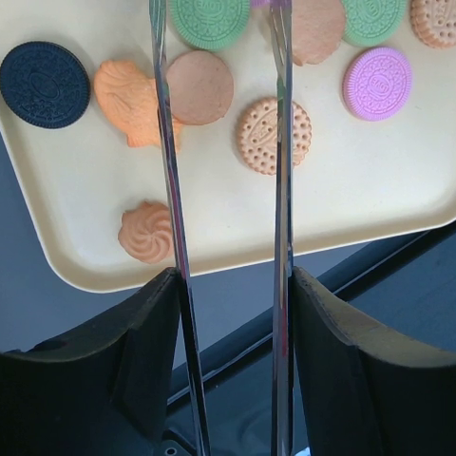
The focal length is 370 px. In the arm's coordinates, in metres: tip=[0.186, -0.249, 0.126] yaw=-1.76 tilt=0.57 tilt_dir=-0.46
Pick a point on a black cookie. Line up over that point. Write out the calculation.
Black cookie: pixel (43, 84)
Spot straight below the gripper: (208, 205)
Error right in the image ≈ -0.090 m
Error up in the image ≈ 0.078 m
Image right, in the arm's axes = (cos(yaw), sin(yaw)) = (cos(-1.76), sin(-1.76)) = (-0.188, -0.982)
Image up, in the arm's axes = (-sin(yaw), cos(yaw)) = (0.982, -0.188)
Move = error right * image right + error up * image up = -0.090 * (-0.188, -0.982) + 0.078 * (0.982, -0.188) = (0.094, 0.074) m
Target = tip + move = (0.186, -0.249) + (0.094, 0.074) = (0.280, -0.175) m
Distance to move = sqrt(0.094^2 + 0.074^2) = 0.120 m
Lined up already (within 0.02 m)? 0.120 >= 0.02, so no
